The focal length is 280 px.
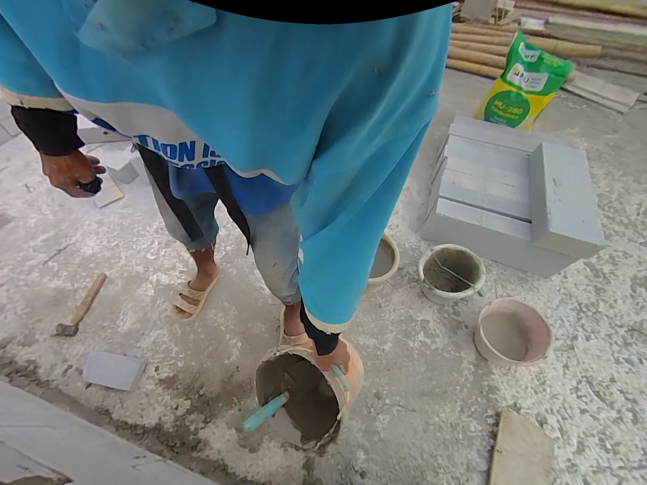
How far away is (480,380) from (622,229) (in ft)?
3.798

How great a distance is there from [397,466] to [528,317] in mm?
708

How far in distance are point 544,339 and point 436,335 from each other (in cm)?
35.5

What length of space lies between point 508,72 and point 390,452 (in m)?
1.804

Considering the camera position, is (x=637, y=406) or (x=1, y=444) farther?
(x=637, y=406)

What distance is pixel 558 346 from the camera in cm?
113.1

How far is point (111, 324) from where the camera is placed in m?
1.094

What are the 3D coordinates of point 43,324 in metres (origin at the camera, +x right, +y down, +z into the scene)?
(-1.074, 0.316, 1.065)

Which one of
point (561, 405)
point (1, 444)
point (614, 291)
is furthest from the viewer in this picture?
point (614, 291)

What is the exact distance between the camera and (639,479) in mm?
892

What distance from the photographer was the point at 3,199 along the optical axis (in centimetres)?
141.9

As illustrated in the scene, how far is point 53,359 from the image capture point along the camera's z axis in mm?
1011

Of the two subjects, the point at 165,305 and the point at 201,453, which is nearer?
the point at 201,453

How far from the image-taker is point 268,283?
0.729m

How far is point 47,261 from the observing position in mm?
1239

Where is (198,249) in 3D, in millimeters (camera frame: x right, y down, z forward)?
(-429, 25, 956)

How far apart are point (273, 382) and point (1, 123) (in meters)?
2.236

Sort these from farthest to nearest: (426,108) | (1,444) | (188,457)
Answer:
1. (188,457)
2. (1,444)
3. (426,108)

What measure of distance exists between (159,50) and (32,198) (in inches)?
74.14

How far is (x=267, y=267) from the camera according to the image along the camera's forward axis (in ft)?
2.217

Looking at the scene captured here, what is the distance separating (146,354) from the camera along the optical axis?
1.028 metres

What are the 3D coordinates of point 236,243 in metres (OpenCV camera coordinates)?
(-0.417, 0.007, 1.338)

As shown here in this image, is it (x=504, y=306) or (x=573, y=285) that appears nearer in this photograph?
(x=504, y=306)
